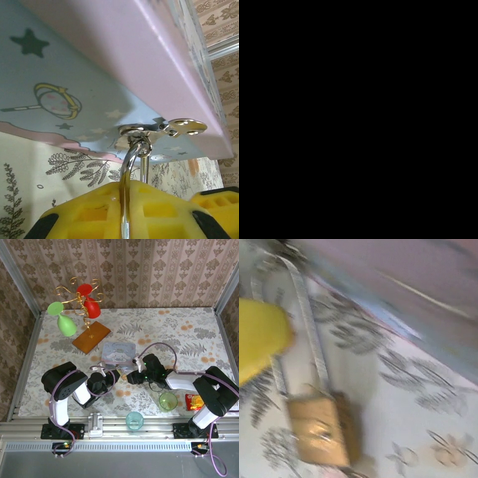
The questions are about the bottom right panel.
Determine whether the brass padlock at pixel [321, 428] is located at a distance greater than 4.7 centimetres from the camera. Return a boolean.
true

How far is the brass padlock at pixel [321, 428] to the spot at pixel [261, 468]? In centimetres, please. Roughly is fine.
5 centimetres

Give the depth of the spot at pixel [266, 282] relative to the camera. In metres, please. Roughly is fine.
0.17 metres

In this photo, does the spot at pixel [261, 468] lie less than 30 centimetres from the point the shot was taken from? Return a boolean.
true

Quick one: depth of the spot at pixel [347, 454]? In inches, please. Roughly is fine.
5 inches

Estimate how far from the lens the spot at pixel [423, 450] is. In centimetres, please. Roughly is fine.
12 centimetres

